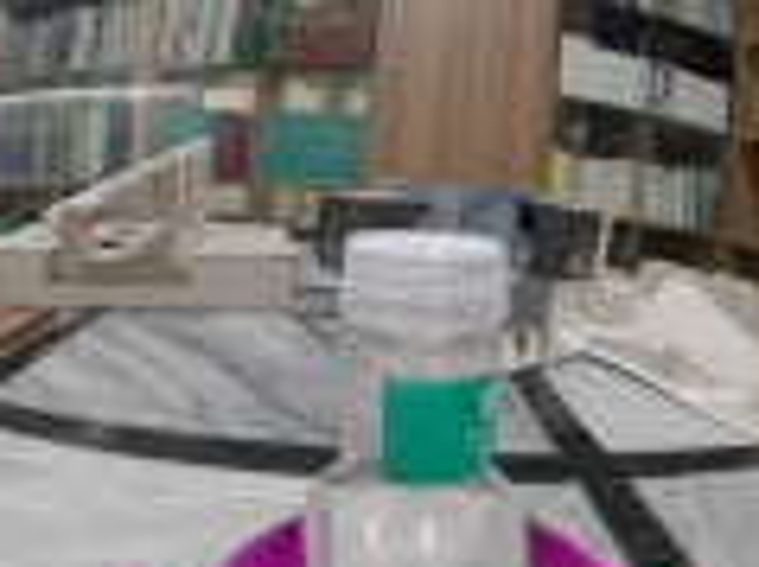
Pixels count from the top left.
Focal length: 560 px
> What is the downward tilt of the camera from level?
~12°.
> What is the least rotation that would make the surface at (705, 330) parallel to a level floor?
~44°.
